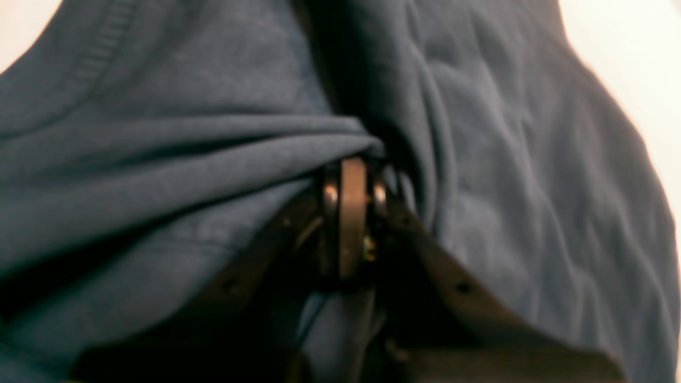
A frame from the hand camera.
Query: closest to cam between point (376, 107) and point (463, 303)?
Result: Point (463, 303)
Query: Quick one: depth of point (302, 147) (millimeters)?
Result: 104mm
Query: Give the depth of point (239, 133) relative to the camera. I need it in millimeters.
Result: 104mm
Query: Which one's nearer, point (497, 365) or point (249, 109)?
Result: Point (497, 365)
